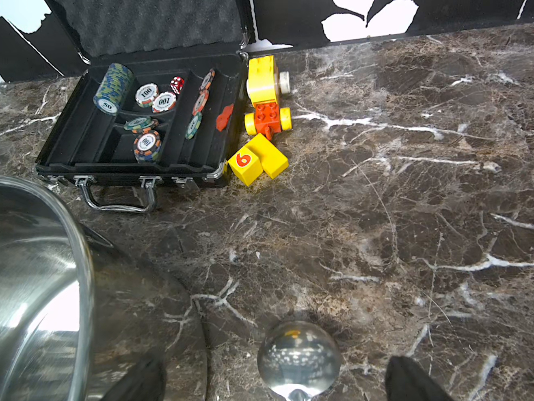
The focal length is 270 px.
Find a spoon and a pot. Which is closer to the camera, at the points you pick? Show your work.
Spoon: pixel (298, 359), depth ~ 22.7 cm
Pot: pixel (24, 313), depth ~ 29.2 cm
Compare the depths: 22.7 < 29.2
Closer: spoon
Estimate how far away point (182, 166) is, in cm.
32.7
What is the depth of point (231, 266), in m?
0.309
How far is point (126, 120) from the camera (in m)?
0.421
